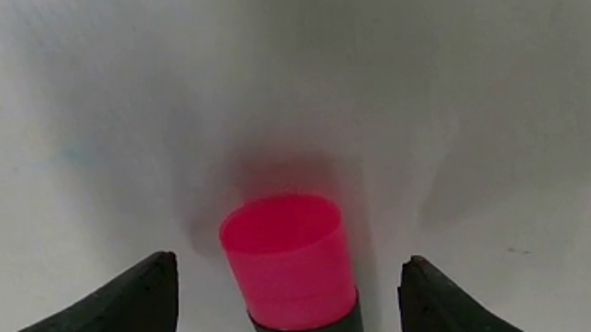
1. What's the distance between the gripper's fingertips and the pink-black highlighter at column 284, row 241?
Distance is 1.2 cm.
